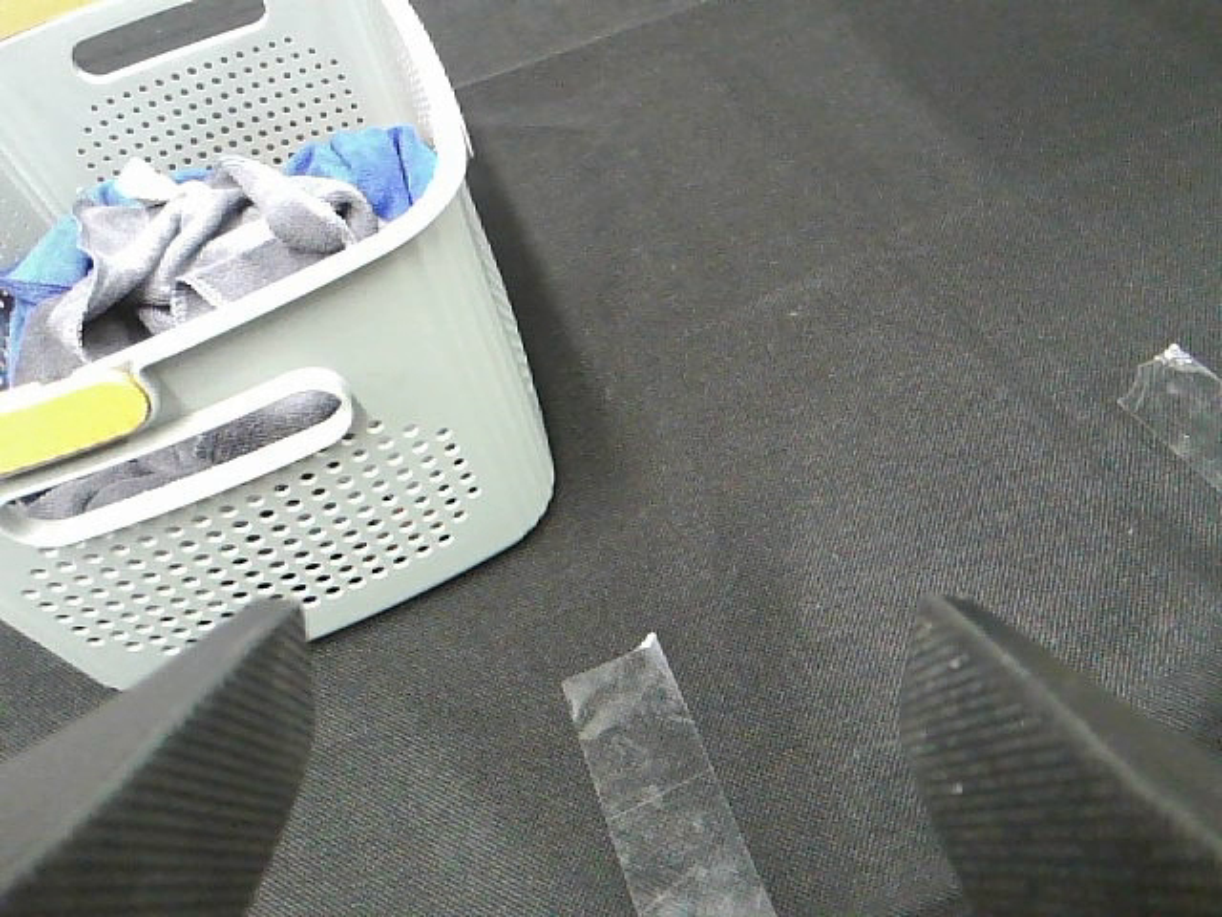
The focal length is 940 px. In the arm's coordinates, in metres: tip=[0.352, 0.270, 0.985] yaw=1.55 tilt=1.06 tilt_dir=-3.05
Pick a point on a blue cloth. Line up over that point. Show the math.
Blue cloth: pixel (386, 167)
Going straight down, the gripper lands: below the picture
Gap right in the picture: about -0.152 m
Gap up in the picture: about 0.379 m
Picture right, in the arm's axes = (cos(yaw), sin(yaw)) = (cos(1.55), sin(1.55)) = (0.021, 1.000)
Picture up, in the arm's axes = (-sin(yaw), cos(yaw)) = (-1.000, 0.021)
Move = gap right * picture right + gap up * picture up = -0.152 * (0.021, 1.000) + 0.379 * (-1.000, 0.021) = (-0.382, -0.144) m
Target = tip + move = (0.352, 0.270) + (-0.382, -0.144) = (-0.030, 0.126) m
Length of the move = sqrt((-0.382)^2 + (-0.144)^2) = 0.408 m
Lined up to begin with (within 0.02 m)? 0.408 >= 0.02, so no
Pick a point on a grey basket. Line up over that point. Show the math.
Grey basket: pixel (411, 440)
Going straight down, the gripper lands: below the picture
Gap right in the picture: about -0.103 m
Gap up in the picture: about 0.169 m
Picture right, in the arm's axes = (cos(yaw), sin(yaw)) = (cos(1.55), sin(1.55)) = (0.021, 1.000)
Picture up, in the arm's axes = (-sin(yaw), cos(yaw)) = (-1.000, 0.021)
Move = gap right * picture right + gap up * picture up = -0.103 * (0.021, 1.000) + 0.169 * (-1.000, 0.021) = (-0.171, -0.099) m
Target = tip + move = (0.352, 0.270) + (-0.171, -0.099) = (0.181, 0.171) m
Length of the move = sqrt((-0.171)^2 + (-0.099)^2) = 0.198 m
Lined up to begin with (within 0.02 m)? 0.198 >= 0.02, so no
